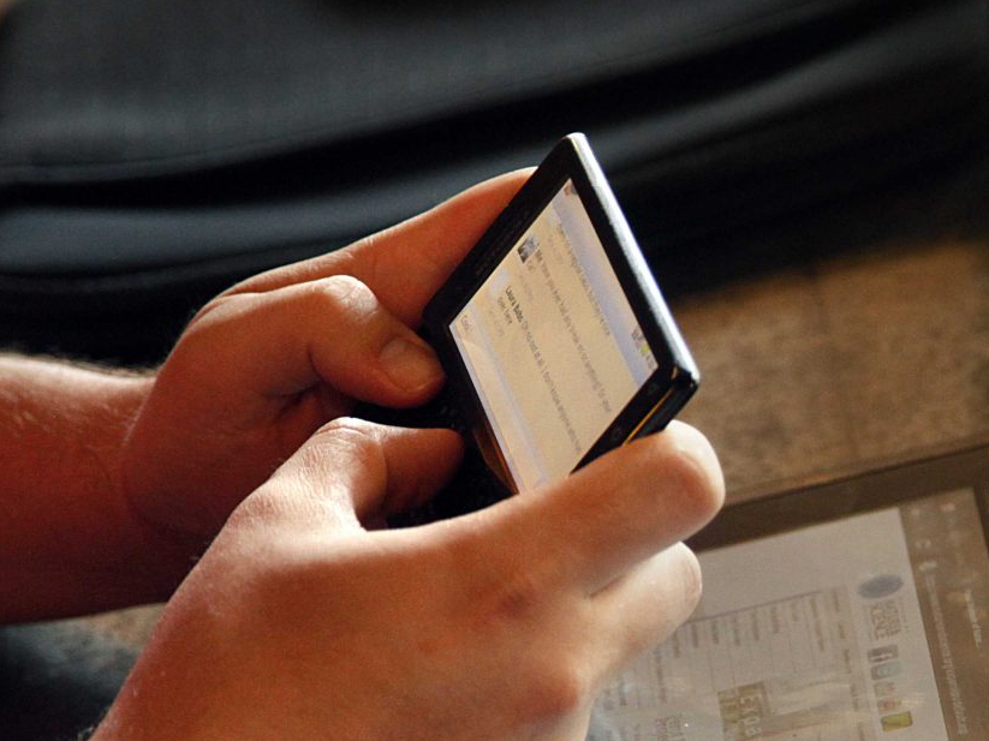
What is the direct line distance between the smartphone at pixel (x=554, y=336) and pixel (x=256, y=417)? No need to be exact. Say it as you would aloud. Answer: ten centimetres
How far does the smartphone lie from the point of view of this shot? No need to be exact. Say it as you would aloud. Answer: fifty-two centimetres
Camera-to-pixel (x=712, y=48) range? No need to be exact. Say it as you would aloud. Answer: seventy centimetres
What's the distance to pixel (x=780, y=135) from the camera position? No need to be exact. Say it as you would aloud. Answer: sixty-eight centimetres
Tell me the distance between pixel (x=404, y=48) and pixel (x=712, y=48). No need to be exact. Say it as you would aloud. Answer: ten centimetres
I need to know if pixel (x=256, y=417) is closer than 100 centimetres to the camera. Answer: yes
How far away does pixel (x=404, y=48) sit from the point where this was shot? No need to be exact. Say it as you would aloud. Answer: seventy-four centimetres
